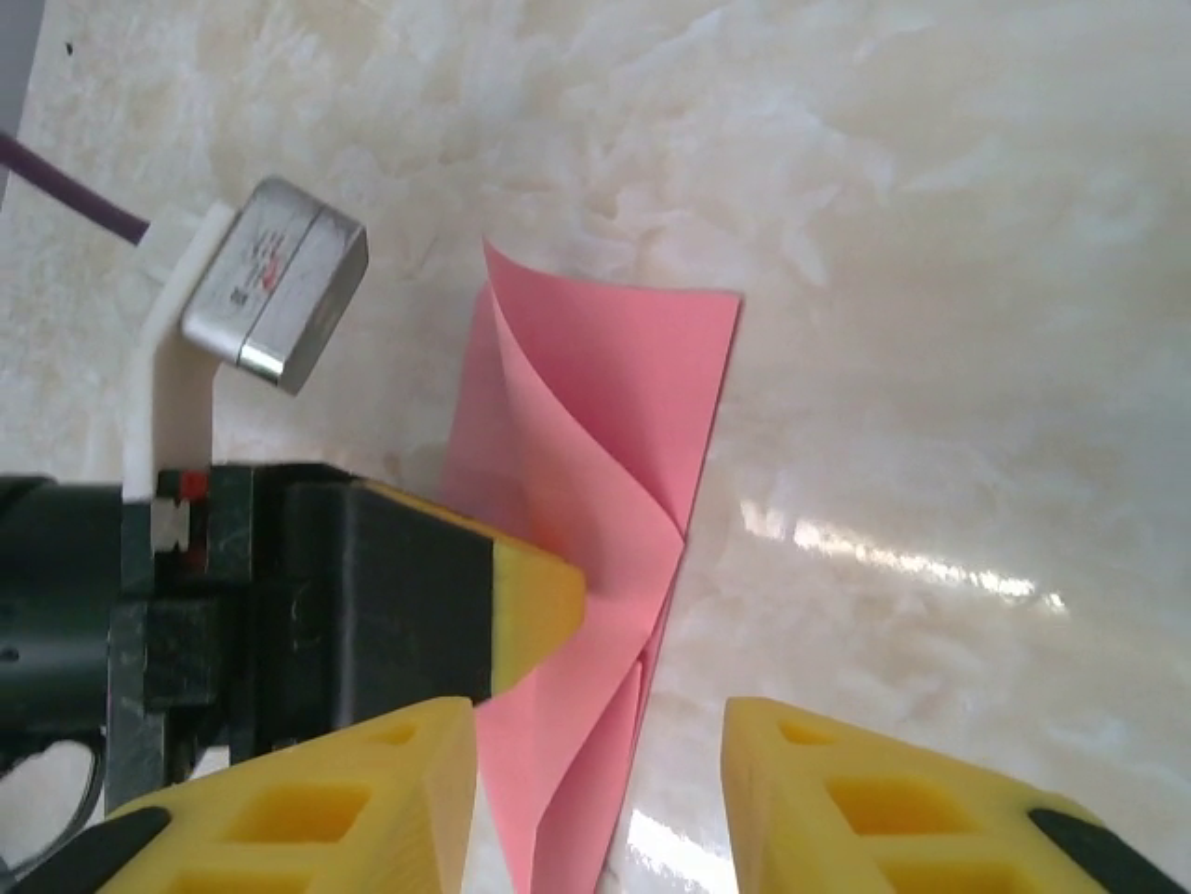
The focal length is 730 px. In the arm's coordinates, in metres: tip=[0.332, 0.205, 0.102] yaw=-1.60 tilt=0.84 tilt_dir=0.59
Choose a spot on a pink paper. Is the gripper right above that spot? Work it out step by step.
Pink paper: at (592, 380)
Where the gripper would land: (817, 673)
Offset right in the image: about -0.059 m
Offset up in the image: about 0.081 m
Image right, in the arm's axes = (cos(yaw), sin(yaw)) = (cos(-1.60), sin(-1.60)) = (-0.029, -1.000)
Image up, in the arm's axes = (-sin(yaw), cos(yaw)) = (1.000, -0.029)
Move = offset right * image right + offset up * image up = -0.059 * (-0.029, -1.000) + 0.081 * (1.000, -0.029) = (0.083, 0.057) m
Goal = tip + move = (0.332, 0.205) + (0.083, 0.057) = (0.415, 0.262) m
Length of the move = sqrt(0.083^2 + 0.057^2) = 0.101 m
Lined up (within 0.02 m)? 0.101 >= 0.02, so no
